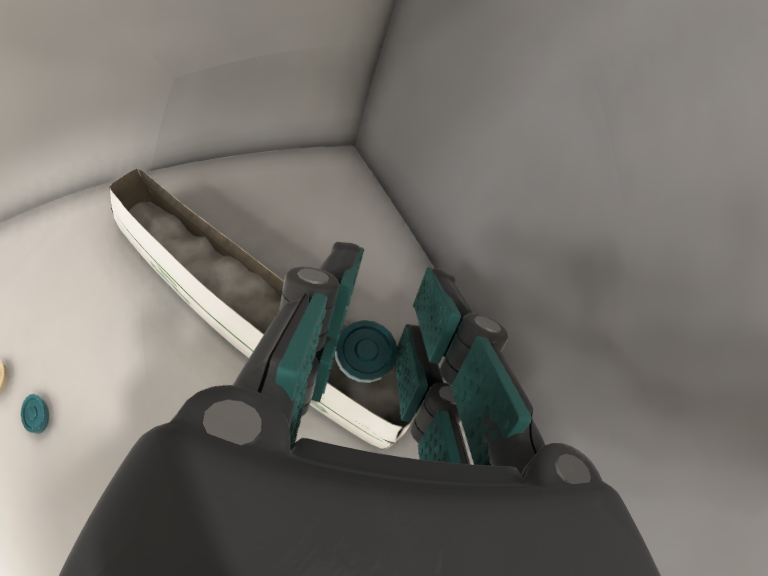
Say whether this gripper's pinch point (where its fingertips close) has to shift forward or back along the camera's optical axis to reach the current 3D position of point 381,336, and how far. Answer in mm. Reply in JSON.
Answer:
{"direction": "forward", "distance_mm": 23}

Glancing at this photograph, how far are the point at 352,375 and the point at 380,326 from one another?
0.03 metres

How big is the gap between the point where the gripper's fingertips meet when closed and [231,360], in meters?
0.13

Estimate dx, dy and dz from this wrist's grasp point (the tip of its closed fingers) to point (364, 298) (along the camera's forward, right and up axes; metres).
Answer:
(0.123, -0.014, 0.007)

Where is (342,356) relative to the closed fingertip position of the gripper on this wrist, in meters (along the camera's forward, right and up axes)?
(0.013, -0.018, -0.017)

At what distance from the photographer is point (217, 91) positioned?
24.3cm

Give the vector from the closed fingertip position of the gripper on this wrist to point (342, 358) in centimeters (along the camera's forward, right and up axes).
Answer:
(1.2, -1.7, -1.7)

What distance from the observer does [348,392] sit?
0.571 ft

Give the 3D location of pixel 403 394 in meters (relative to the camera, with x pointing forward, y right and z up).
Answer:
(0.121, 0.008, -0.043)

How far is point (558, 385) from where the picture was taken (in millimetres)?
190

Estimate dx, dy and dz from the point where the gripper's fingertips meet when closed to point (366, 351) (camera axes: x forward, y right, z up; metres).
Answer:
(0.016, -0.007, -0.015)

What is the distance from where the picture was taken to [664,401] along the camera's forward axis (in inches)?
4.61

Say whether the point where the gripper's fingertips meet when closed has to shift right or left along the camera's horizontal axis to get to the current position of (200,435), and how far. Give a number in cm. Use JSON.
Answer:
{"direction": "left", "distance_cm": 2.0}

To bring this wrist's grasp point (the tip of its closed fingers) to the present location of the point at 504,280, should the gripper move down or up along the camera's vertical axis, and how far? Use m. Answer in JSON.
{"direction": "up", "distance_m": 0.021}

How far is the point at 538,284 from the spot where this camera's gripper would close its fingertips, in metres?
0.13

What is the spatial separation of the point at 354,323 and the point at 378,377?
29 millimetres

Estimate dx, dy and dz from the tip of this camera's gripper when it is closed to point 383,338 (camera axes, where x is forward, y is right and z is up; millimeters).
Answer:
(23, 2, -10)

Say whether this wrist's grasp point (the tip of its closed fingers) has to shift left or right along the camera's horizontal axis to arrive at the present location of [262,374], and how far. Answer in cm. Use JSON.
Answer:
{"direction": "left", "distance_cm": 2.0}

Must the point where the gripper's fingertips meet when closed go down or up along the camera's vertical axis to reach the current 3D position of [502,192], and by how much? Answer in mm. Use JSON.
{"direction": "up", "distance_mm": 83}

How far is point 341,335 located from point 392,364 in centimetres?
2.8
